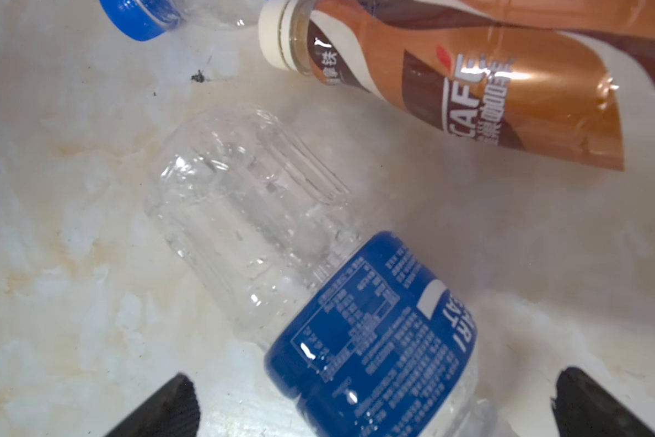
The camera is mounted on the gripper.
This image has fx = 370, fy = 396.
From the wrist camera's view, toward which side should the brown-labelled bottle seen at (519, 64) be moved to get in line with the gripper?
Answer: left
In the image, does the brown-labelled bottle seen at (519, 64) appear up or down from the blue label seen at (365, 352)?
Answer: up
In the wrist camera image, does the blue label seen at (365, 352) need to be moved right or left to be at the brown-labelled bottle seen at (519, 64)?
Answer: right
